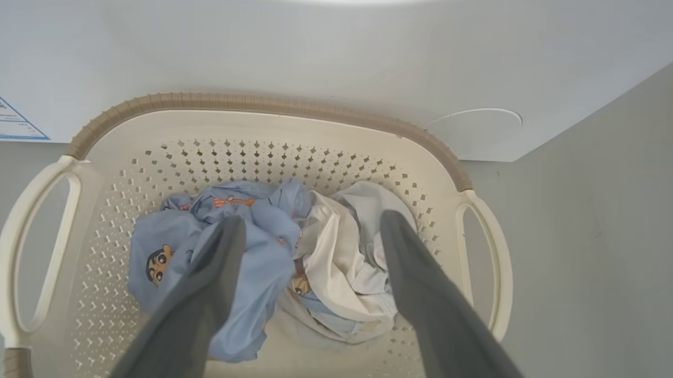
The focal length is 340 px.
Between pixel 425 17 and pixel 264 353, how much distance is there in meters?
0.297

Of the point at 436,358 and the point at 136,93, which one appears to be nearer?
the point at 436,358

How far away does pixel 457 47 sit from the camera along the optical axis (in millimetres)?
223

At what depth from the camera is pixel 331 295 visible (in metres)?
0.260

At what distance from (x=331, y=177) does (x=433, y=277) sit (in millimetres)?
252

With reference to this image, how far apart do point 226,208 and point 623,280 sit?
1.541ft

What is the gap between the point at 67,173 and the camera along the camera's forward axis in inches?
8.07

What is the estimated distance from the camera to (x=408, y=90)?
270 mm

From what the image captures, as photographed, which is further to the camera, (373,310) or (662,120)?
(662,120)

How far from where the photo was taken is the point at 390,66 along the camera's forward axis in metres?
0.237

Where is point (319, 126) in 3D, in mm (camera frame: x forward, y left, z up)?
(273, 14, 50)

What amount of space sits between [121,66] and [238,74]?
7.7cm

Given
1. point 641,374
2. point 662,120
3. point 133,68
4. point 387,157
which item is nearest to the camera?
point 133,68

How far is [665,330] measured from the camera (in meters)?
0.420

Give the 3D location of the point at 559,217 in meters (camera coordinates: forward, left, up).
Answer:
(0.437, -0.275, -0.035)

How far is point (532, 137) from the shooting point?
0.374m

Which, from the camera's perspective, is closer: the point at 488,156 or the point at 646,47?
the point at 646,47

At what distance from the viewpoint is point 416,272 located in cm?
8.3

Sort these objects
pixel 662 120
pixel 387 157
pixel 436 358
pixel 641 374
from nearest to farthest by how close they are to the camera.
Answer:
1. pixel 436 358
2. pixel 387 157
3. pixel 641 374
4. pixel 662 120

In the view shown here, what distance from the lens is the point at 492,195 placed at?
426 millimetres

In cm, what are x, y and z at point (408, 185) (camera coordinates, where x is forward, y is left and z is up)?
(30.7, -6.3, 0.3)

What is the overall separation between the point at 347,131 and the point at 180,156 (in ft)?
0.466

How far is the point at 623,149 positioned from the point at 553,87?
33.0cm
